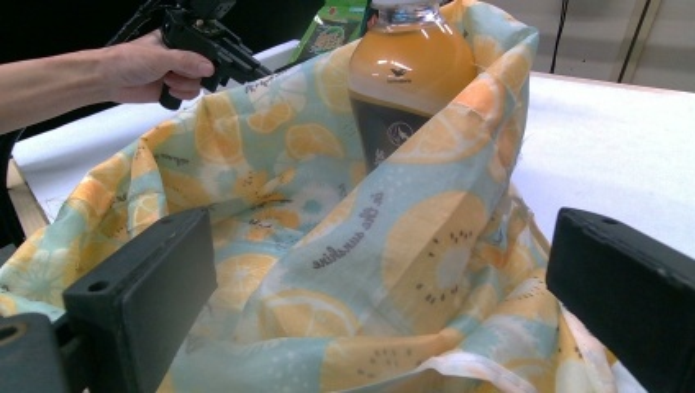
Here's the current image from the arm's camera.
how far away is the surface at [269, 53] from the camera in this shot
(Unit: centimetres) The surface at [269, 53] sits about 55.8 cm away.
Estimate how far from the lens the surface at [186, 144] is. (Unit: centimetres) About 23.4 cm from the camera.
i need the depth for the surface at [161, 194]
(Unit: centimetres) About 20.3 cm from the camera.
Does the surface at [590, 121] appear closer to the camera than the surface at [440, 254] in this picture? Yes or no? No.
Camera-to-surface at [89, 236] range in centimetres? About 18.9 cm.
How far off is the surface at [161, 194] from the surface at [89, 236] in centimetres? Roughly 4.1 cm in a straight line.
